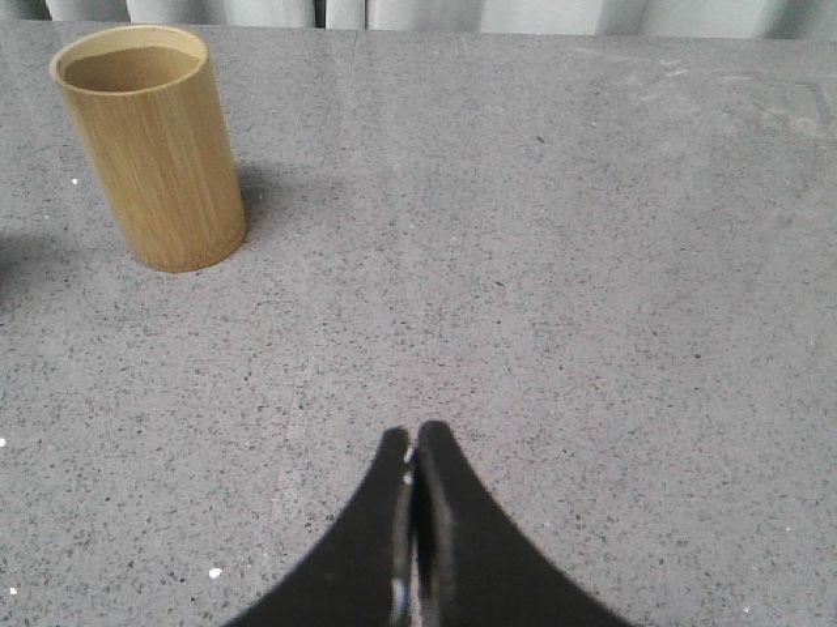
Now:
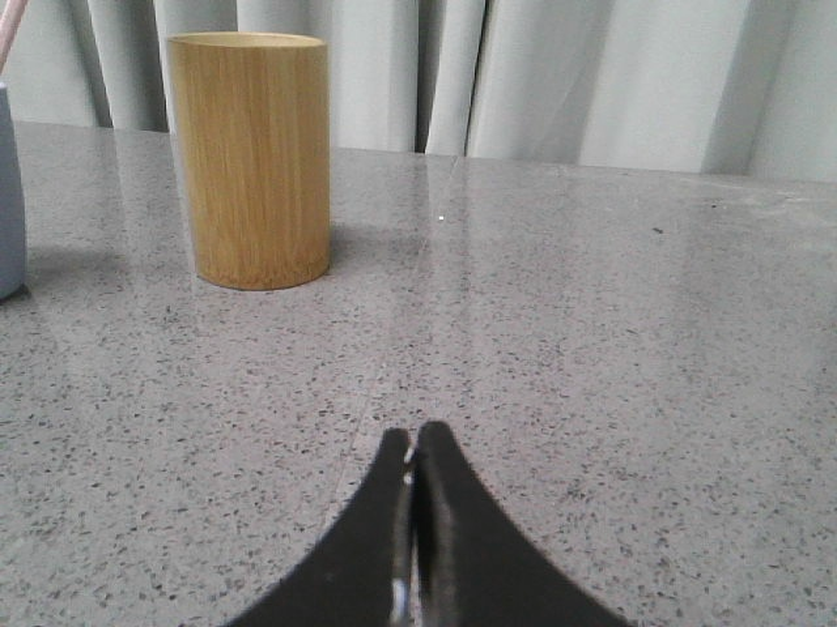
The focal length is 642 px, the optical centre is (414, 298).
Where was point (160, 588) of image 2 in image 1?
[173, 575]
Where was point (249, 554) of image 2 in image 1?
[225, 541]
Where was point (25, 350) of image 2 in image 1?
[10, 371]
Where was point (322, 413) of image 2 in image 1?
[260, 408]
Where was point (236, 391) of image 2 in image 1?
[190, 394]
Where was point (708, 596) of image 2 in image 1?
hidden
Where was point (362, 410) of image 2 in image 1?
[290, 401]
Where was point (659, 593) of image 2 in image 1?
hidden
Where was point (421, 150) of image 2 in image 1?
[321, 23]
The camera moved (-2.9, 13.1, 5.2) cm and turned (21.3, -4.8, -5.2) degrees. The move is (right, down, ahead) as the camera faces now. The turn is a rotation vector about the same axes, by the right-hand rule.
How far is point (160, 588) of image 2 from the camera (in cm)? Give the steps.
In image 1: (173, 575)
Lens distortion: small
Without the rotation = (173, 575) rotated by (-21.3, 4.8, 5.2) degrees = (135, 883)
Parallax in y = 883 − 588 = 295 px
Pixels from centre = 883 − 298 = 585 px
Depth = (focal length × move down − pixels from centre × move ahead) / parallax = (642 × 13.1 − 585 × 5.2) / 295 = (8410.2 − 3042) / 295 = 5368.2 / 295 = 18.2 cm
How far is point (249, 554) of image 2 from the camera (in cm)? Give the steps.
In image 1: (225, 541)
Lens distortion: small
Without the rotation = (225, 541) rotated by (-21.3, 4.8, 5.2) degrees = (206, 842)
Parallax in y = 842 − 554 = 288 px
Pixels from centre = 842 − 298 = 544 px
Depth = (focal length × move down − pixels from centre × move ahead) / parallax = (642 × 13.1 − 544 × 5.2) / 288 = (8410.2 − 2828.8) / 288 = 5581.4 / 288 = 19.4 cm
